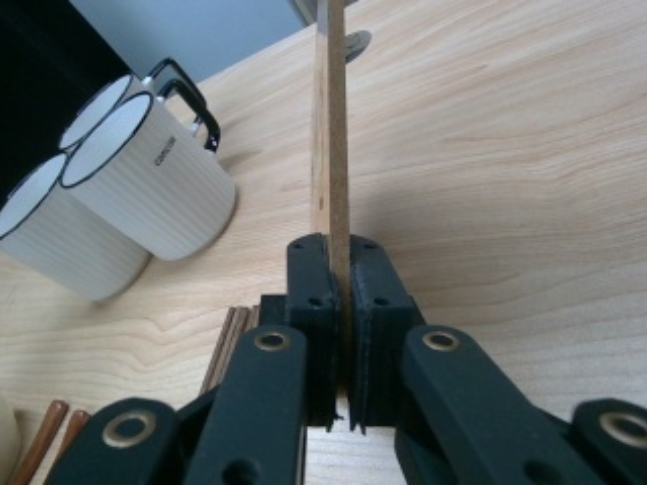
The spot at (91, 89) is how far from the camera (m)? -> About 1.490 m.
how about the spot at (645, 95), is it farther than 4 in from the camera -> yes
